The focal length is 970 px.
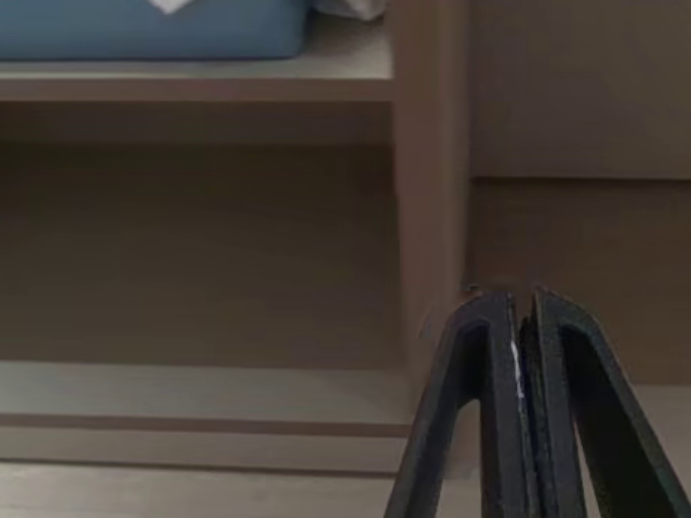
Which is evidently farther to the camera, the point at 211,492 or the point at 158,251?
the point at 158,251

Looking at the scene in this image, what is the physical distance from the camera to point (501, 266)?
3.736 ft

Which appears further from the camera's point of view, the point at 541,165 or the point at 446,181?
the point at 541,165

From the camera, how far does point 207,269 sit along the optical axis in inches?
43.48

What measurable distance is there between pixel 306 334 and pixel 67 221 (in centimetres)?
37.0

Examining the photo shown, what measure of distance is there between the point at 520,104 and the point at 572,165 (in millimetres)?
112

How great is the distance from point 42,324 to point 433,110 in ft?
1.815

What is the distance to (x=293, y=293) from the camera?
1.058 m

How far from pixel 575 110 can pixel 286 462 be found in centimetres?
59.1

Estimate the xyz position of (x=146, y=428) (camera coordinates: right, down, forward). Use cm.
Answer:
(-19.0, 16.4, 94.2)

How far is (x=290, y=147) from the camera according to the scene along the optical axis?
1283 millimetres

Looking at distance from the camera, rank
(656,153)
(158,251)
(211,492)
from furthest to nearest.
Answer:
(656,153), (158,251), (211,492)

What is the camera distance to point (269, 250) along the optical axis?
1122 millimetres

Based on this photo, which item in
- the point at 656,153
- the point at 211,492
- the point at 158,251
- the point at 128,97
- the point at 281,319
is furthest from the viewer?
the point at 656,153

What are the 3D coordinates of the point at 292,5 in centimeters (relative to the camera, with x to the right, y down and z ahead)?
(-3.5, -17.7, 71.0)

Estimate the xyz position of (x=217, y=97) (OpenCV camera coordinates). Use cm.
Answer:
(-9.0, -11.5, 72.7)

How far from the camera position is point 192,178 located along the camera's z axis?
125.0cm

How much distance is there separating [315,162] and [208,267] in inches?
8.82

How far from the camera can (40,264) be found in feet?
3.736

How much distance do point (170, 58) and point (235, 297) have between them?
1.241 feet

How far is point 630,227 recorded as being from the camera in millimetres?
1179

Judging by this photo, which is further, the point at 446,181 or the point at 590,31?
the point at 590,31

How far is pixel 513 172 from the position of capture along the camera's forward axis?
129.0cm
